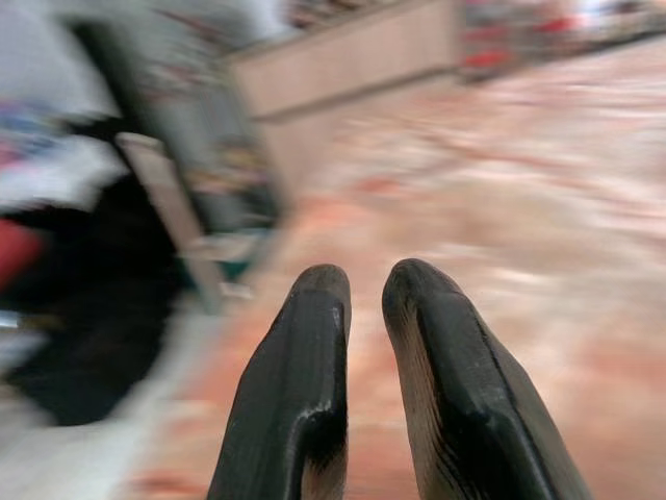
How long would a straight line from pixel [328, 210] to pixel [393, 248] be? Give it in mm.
131 mm.

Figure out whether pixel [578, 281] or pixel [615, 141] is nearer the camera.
Pixel [578, 281].

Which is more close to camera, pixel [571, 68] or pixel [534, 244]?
Pixel [534, 244].

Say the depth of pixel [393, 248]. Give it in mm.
364 mm.

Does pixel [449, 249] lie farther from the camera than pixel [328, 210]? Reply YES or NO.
NO.

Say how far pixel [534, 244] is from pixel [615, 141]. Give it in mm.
206 mm.

